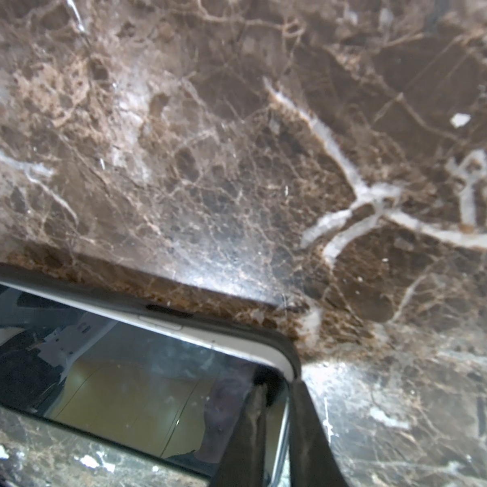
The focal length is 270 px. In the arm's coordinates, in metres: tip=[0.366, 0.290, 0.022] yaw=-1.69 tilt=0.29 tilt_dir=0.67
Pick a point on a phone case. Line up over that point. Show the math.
Phone case: pixel (14, 276)
Going straight down, the gripper lands at: (276, 393)
Offset right in the picture: about -0.111 m
Offset up in the picture: about 0.031 m
Picture right, in the arm's axes = (cos(yaw), sin(yaw)) = (cos(-1.69), sin(-1.69)) = (-0.119, -0.993)
Picture up, in the arm's axes = (-sin(yaw), cos(yaw)) = (0.993, -0.119)
Move = offset right * picture right + offset up * picture up = -0.111 * (-0.119, -0.993) + 0.031 * (0.993, -0.119) = (0.044, 0.107) m
Target = tip + move = (0.366, 0.290) + (0.044, 0.107) = (0.410, 0.397) m
Distance to move = sqrt(0.044^2 + 0.107^2) = 0.116 m
Lined up to begin with (within 0.02 m)? 0.116 >= 0.02, so no
